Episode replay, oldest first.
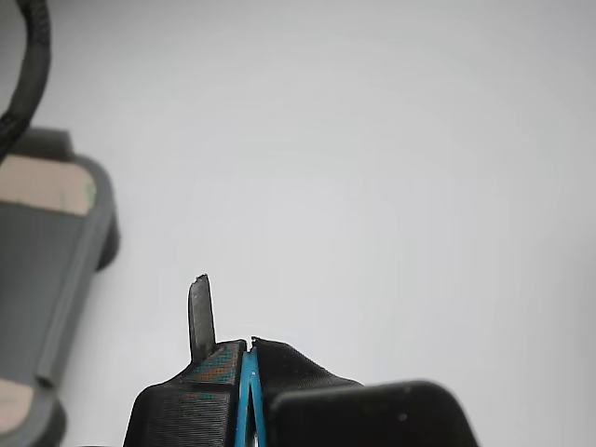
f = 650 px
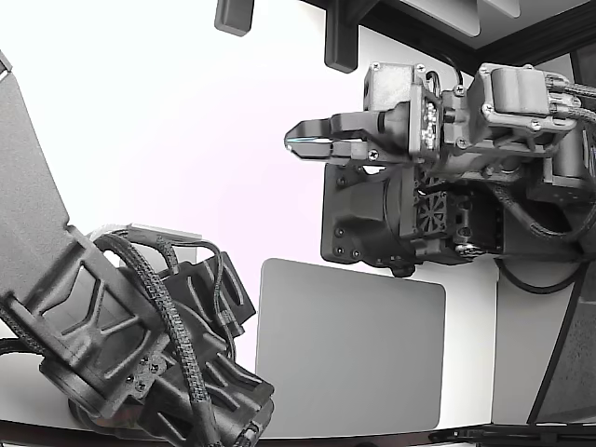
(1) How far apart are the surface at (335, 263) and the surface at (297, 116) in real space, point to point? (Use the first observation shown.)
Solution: Approximately 10.4 cm
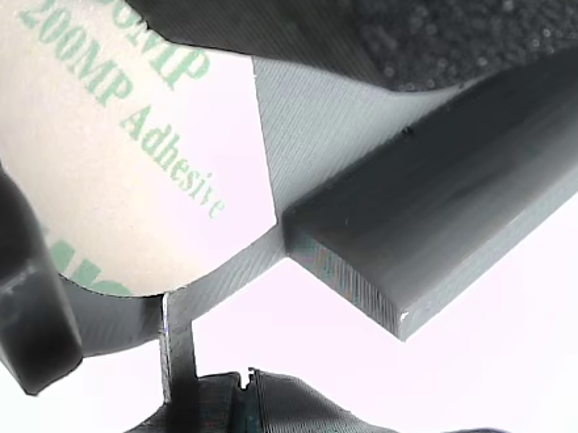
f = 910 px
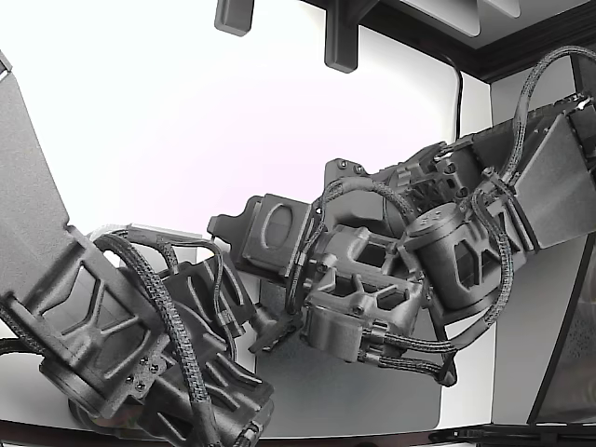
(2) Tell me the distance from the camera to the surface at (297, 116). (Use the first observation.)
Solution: Approximately 41.1 cm
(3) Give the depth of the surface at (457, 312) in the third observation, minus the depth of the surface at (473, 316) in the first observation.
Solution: -7.0 cm
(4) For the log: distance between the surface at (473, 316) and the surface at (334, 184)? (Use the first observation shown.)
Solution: Approximately 11.7 cm
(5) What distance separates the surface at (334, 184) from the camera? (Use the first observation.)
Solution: Approximately 39.4 cm
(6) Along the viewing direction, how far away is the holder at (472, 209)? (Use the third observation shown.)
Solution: Approximately 11.8 cm
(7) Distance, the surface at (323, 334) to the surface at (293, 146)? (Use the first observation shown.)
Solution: Approximately 12.2 cm
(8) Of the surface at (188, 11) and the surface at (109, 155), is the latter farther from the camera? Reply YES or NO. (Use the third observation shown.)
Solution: YES
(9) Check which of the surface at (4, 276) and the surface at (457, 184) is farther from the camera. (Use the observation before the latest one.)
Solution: The surface at (457, 184)
